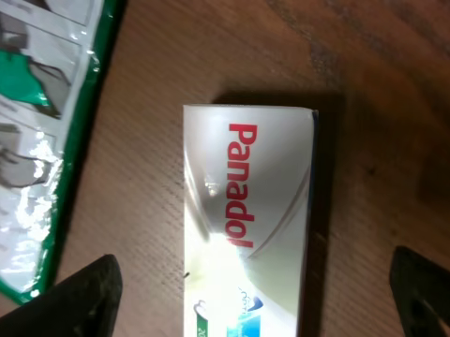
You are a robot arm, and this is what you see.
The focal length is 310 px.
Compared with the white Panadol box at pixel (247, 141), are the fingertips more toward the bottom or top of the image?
bottom
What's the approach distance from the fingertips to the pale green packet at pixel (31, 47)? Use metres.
0.08m
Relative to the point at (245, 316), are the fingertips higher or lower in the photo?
higher
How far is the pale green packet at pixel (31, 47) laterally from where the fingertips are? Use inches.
left by 4in
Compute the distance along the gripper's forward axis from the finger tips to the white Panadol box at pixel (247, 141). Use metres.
0.03m
